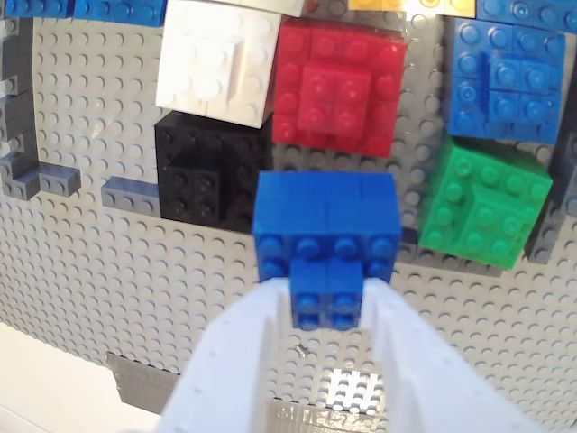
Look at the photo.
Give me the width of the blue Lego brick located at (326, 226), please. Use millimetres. approximately 33 millimetres
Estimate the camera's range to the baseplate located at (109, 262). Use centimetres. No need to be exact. approximately 20 centimetres
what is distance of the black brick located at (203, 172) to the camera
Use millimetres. approximately 133 millimetres
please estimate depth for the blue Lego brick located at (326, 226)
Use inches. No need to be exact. approximately 4 inches
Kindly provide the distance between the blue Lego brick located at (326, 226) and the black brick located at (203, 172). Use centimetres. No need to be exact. approximately 4 centimetres
